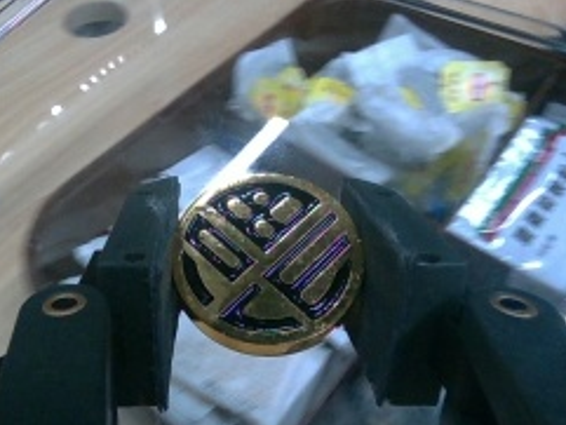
What's the as-the-crow-flies distance from the round gold knob seen at (268,266) to pixel (137,120)?
[A] 246 mm
[B] 170 mm
A
depth check: the round gold knob seen at (268,266) vs pixel (156,38), which is farther
[A] pixel (156,38)
[B] the round gold knob seen at (268,266)
A
What depth does the camera see pixel (245,271) at?
[A] 137 mm
[B] 90 mm
B
Find the depth of pixel (409,146).
[A] 161 mm
[B] 337 mm
[C] 488 mm
[D] 233 mm
D
